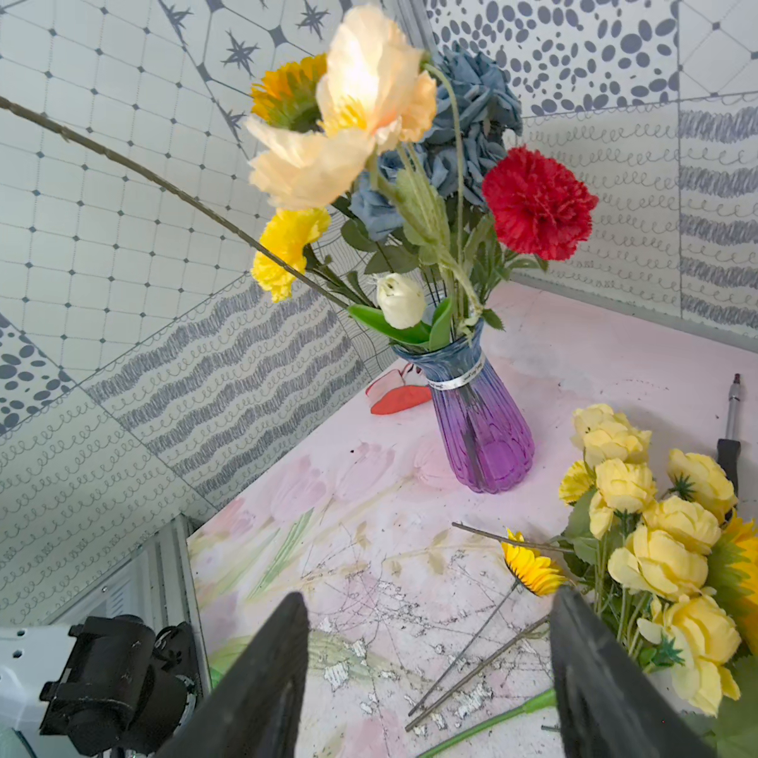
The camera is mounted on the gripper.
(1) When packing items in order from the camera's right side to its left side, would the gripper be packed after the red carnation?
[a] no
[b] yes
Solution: b
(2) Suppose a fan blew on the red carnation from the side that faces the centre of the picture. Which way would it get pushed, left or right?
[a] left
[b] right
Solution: b
